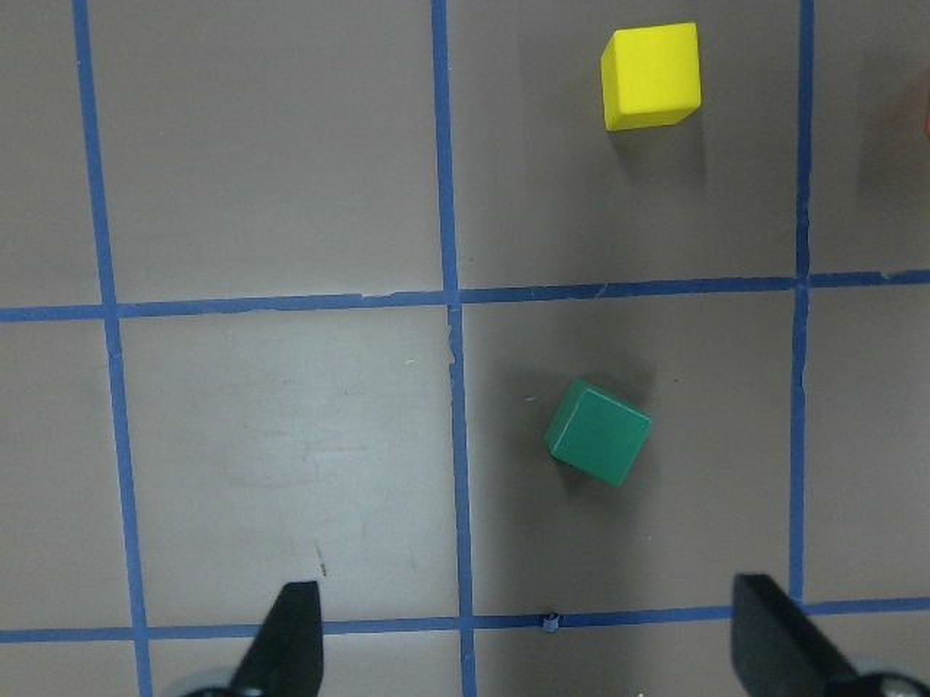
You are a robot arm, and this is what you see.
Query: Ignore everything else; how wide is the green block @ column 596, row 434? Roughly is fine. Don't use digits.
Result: Six centimetres.
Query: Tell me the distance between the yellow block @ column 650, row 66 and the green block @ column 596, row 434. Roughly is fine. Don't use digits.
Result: Twenty-three centimetres.
